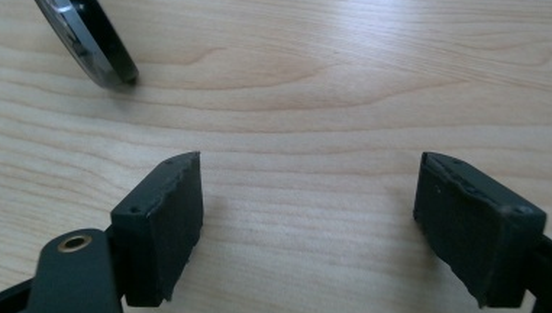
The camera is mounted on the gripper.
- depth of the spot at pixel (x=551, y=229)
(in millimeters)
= 102
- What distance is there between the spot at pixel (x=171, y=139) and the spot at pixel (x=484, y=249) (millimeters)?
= 106
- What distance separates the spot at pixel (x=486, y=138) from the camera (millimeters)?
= 120
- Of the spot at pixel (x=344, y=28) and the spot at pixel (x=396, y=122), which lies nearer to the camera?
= spot at pixel (x=396, y=122)
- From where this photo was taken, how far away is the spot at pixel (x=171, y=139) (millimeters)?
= 124
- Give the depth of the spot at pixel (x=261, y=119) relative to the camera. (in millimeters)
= 127
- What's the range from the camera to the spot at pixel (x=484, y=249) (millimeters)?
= 65
